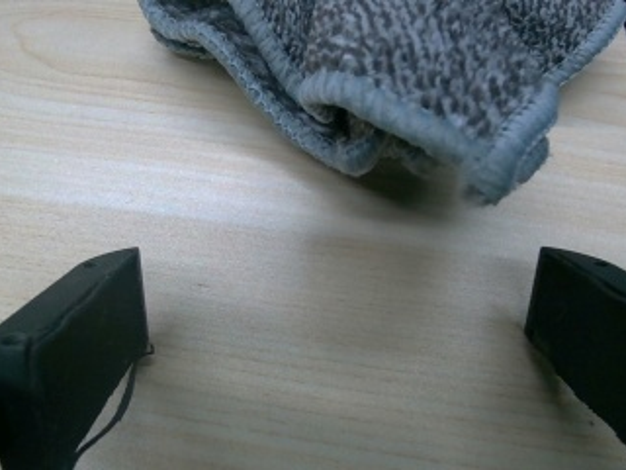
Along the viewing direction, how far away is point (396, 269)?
10.9 cm.
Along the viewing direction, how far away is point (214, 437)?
9.0 cm.
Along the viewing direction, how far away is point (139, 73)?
14.0 cm.
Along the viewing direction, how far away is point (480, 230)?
11.6 cm.
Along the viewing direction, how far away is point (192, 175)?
12.1 cm.
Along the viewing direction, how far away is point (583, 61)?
12.3 cm.
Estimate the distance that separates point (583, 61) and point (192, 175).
11.6 cm.
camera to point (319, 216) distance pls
11.6 cm.
